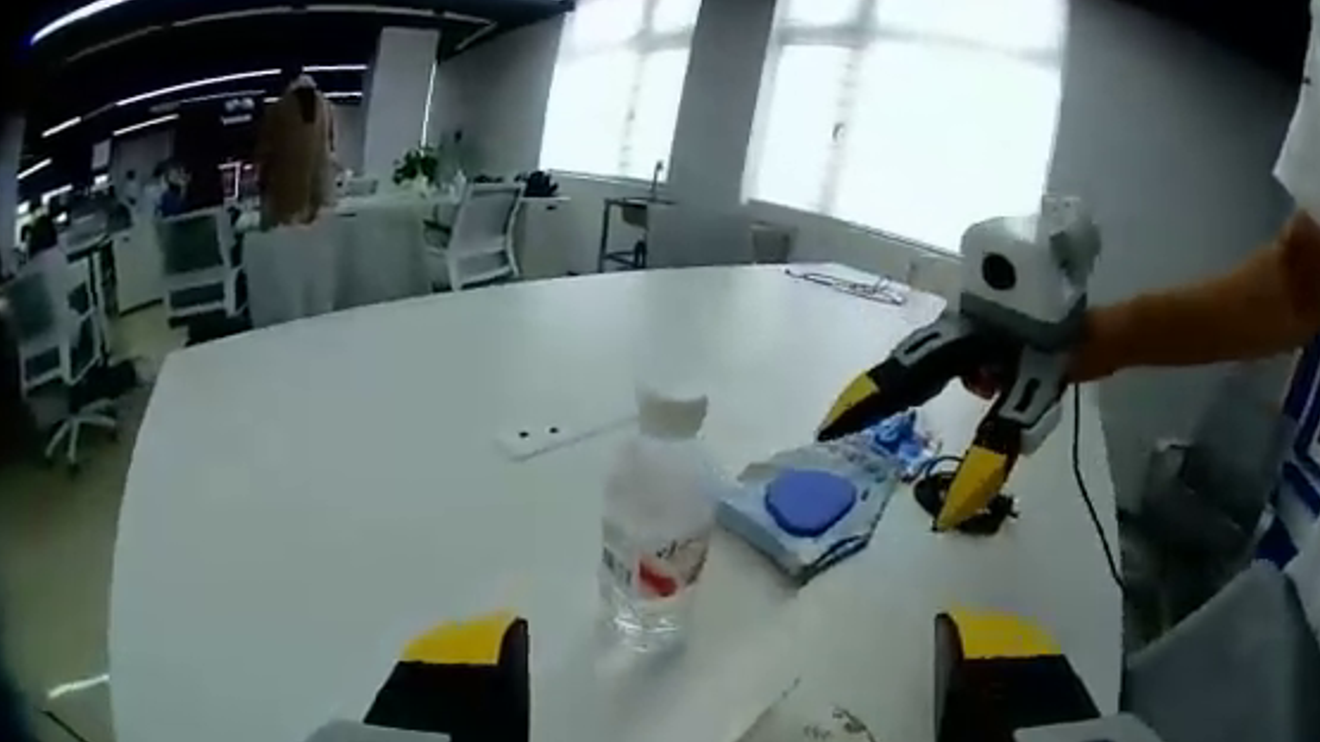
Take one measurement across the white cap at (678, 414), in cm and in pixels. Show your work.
Real size ≈ 3.1 cm
Endpoints: (638, 409), (704, 418)
Size in pixels = √((704 − 638)² + (418 − 409)²) = 67 px
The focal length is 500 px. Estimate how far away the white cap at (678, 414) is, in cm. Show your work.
Distance = focal length × real size ÷ size in pixels = 500 × 3.1 ÷ 67 = 23.1 cm
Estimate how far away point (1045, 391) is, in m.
0.237
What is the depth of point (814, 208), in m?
2.764
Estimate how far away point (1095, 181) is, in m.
1.745
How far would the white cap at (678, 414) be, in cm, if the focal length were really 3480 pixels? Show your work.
Distance = focal length × real size ÷ size in pixels = 3480 × 3.1 ÷ 67 = 161.0 cm
